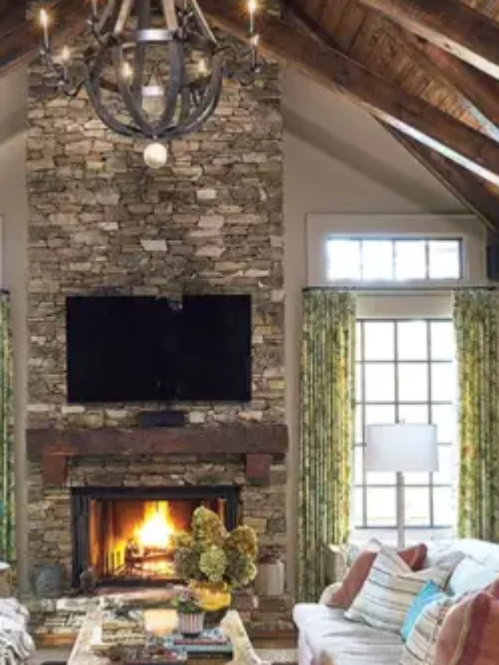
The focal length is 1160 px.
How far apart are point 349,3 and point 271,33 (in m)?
0.61

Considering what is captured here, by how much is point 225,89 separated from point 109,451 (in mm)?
2915

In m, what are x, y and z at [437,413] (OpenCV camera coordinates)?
(1.49, 0.65, 9.47)

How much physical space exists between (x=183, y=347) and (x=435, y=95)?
2576 millimetres

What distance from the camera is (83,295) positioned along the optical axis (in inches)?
346

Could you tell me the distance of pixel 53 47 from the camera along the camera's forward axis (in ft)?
27.4

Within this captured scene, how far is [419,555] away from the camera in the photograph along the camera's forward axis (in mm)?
6534

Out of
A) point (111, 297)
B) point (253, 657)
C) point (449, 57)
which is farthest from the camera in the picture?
point (111, 297)

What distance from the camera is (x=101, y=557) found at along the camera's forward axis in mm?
8898

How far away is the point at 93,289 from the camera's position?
8.82 meters

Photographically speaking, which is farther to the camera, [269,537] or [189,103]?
[269,537]

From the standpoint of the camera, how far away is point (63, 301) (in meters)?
8.82

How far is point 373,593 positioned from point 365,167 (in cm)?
407

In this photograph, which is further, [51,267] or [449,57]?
[51,267]

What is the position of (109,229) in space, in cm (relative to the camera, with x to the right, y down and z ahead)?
(-108, -79, 887)

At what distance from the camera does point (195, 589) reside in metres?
6.02

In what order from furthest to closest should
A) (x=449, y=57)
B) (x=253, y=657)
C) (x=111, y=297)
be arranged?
1. (x=111, y=297)
2. (x=449, y=57)
3. (x=253, y=657)

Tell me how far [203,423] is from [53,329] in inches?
53.2

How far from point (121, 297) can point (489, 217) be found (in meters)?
2.94

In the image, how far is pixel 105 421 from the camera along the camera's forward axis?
28.8 feet

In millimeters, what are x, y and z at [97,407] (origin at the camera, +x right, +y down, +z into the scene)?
(-1156, 571, 8766)

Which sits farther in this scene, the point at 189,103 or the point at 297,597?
the point at 297,597

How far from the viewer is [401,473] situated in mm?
8627
